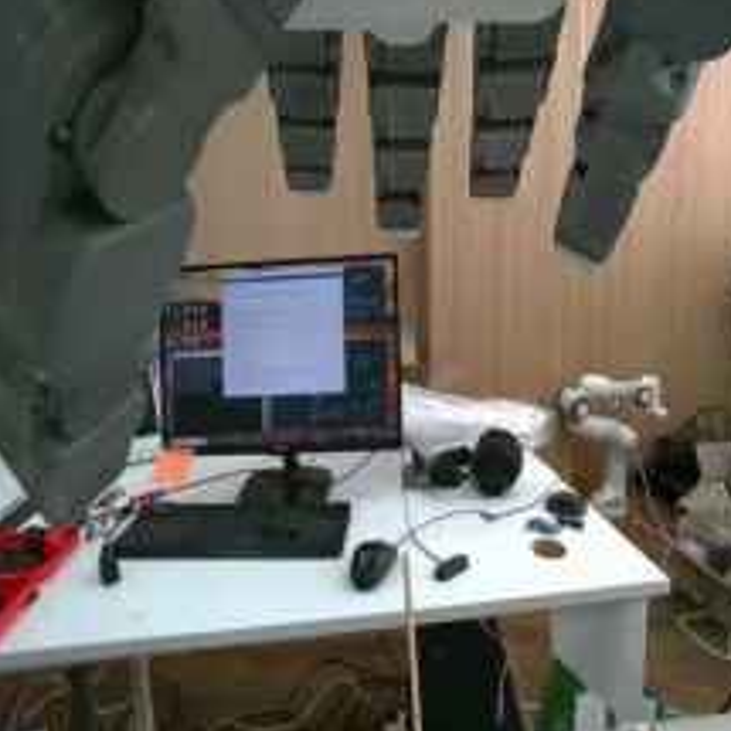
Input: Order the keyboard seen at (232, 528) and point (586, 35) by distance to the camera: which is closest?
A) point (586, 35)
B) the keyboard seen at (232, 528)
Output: B)
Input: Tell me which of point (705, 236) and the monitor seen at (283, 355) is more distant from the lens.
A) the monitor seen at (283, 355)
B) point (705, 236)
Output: B)
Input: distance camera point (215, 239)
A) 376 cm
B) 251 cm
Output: B)
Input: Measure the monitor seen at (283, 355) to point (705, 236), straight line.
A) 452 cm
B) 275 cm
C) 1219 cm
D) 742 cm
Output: B)
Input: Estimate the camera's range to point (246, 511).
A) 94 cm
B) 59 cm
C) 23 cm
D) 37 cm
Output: A)
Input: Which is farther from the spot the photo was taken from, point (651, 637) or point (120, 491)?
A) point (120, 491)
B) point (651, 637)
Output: B)
